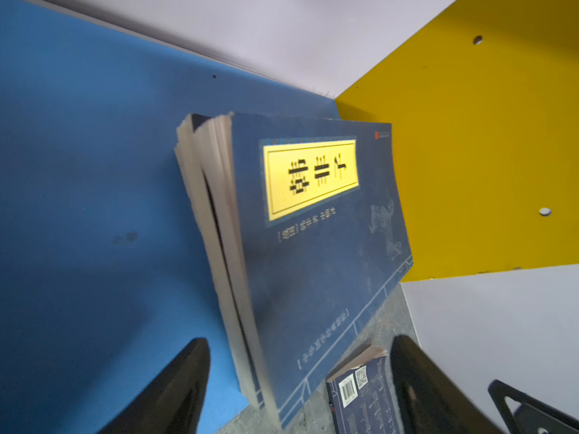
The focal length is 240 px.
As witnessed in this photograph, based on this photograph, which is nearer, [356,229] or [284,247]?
[284,247]

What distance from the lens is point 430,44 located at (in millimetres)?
195

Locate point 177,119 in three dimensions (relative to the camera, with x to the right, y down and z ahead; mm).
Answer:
(-66, -54, 145)

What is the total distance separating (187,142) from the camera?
4.53 inches

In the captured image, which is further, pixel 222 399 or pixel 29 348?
pixel 222 399

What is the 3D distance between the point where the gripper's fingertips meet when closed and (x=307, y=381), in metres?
0.035

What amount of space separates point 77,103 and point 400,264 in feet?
0.780

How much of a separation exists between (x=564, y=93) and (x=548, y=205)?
0.220 ft

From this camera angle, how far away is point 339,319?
0.143 meters

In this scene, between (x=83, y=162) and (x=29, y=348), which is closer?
(x=29, y=348)

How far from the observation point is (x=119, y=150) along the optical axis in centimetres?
12.1

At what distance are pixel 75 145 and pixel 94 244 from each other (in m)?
0.042

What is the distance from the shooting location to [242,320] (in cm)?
10.8

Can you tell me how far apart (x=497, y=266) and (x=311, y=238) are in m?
0.163

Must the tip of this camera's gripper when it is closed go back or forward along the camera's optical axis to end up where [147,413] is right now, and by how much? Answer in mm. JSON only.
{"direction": "back", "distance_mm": 33}

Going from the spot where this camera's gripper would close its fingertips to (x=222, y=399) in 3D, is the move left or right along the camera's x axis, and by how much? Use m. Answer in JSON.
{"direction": "left", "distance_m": 0.035}

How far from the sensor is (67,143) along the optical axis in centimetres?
10.8

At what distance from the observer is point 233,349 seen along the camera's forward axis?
12.6cm

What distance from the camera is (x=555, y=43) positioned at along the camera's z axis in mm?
147

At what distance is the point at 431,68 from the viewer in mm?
197

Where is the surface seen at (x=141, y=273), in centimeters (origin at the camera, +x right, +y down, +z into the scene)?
(-6.8, 2.4, 11.4)

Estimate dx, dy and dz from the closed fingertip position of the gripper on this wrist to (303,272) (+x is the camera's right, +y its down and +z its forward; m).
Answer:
(0.006, -0.023, 0.029)

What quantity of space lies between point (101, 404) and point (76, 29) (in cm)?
15.9

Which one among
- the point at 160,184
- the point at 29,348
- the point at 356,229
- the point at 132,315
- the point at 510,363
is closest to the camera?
the point at 29,348

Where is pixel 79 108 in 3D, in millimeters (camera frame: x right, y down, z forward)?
(-97, -47, 114)

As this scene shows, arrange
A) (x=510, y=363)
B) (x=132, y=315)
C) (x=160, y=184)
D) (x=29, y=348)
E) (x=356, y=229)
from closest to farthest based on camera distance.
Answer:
(x=29, y=348) < (x=132, y=315) < (x=160, y=184) < (x=356, y=229) < (x=510, y=363)
